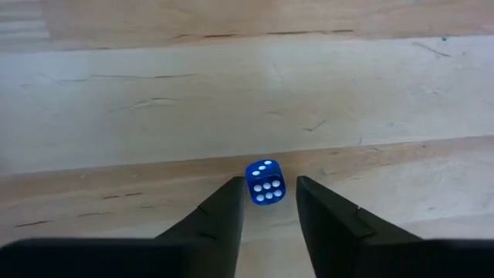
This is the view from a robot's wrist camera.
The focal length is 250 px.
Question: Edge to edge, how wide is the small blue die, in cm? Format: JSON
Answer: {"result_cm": 1.4}

